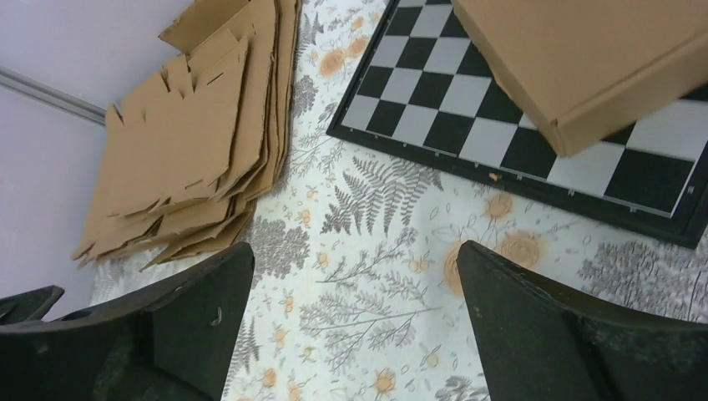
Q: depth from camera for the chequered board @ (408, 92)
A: About 346 millimeters
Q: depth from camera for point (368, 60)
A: About 392 millimeters
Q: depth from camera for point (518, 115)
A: About 277 millimeters
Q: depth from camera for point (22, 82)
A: About 744 millimeters
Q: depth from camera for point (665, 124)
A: About 221 millimeters
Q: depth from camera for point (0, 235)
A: About 673 millimeters
